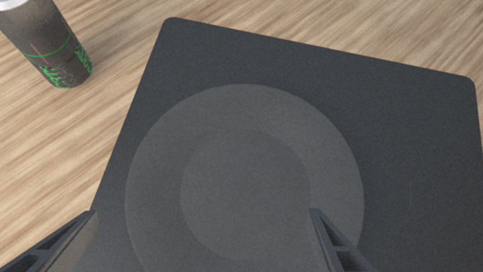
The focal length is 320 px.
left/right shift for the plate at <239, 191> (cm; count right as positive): +1.0
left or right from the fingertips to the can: left
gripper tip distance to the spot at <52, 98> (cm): 32.7
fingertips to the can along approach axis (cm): 18.4
